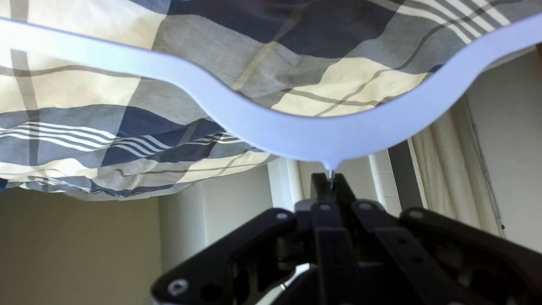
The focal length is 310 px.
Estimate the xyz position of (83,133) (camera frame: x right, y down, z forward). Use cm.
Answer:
(-21.9, -2.4, 35.9)

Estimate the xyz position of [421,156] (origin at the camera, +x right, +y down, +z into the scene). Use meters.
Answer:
(0.767, 0.015, 1.611)

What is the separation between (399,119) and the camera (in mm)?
136

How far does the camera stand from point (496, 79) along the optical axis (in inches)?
68.83

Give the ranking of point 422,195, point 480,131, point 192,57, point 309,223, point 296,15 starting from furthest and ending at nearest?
point 480,131, point 422,195, point 192,57, point 296,15, point 309,223

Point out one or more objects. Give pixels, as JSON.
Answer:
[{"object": "white hanger", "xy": [330, 136]}]

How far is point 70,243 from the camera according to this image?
4.989 ft

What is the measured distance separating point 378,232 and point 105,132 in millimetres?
352

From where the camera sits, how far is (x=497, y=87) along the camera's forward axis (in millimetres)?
1742

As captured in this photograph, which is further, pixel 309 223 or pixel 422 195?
pixel 422 195

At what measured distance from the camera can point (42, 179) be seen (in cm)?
58.8

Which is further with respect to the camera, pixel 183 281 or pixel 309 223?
pixel 309 223

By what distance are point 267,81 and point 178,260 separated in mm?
1400

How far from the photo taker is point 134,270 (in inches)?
64.30

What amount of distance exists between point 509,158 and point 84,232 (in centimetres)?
226.3

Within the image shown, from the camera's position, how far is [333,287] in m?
0.07

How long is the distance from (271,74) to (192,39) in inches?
2.93

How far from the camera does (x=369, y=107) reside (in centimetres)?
42.0
